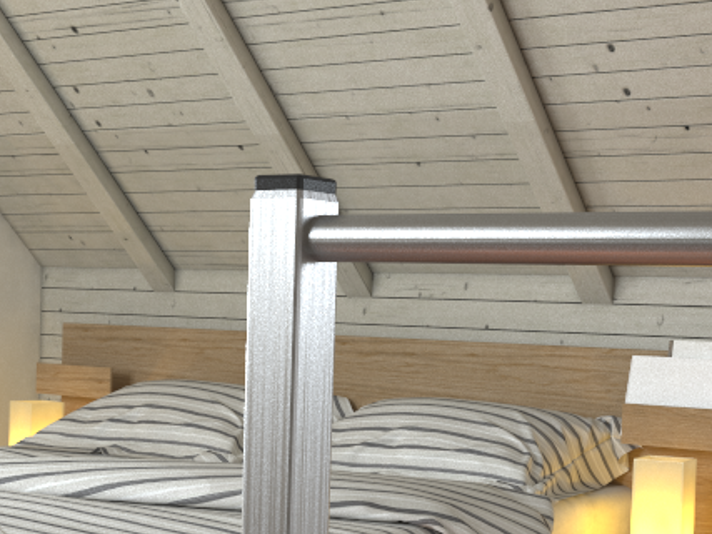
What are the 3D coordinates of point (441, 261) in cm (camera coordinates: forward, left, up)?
(69, -4, 0)

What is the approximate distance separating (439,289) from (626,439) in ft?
2.12

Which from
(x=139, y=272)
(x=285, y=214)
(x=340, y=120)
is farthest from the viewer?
(x=139, y=272)

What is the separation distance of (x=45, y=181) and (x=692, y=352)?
67.3 inches

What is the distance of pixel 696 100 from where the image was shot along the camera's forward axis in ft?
8.27

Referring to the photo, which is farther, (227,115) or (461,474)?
(227,115)

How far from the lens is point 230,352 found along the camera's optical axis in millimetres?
3396

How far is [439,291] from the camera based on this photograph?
3183 millimetres

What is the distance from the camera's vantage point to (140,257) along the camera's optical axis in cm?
361

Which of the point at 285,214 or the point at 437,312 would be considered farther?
the point at 437,312

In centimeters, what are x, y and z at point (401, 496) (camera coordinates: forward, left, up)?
(217, -7, -34)

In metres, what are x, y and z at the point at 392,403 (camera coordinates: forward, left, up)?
(2.88, -0.07, -0.27)

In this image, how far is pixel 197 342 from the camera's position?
11.4ft

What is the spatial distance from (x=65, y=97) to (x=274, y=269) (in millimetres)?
2714

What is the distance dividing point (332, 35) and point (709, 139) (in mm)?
739

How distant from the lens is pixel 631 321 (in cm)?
290

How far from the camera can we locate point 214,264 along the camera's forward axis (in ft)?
11.7

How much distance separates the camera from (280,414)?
28.7 inches

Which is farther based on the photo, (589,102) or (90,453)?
(90,453)

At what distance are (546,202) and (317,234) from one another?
83.6 inches

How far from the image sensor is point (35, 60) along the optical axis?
3.31 meters

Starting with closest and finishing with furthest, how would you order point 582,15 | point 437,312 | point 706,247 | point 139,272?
point 706,247 < point 582,15 < point 437,312 < point 139,272

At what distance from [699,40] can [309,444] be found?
185 cm
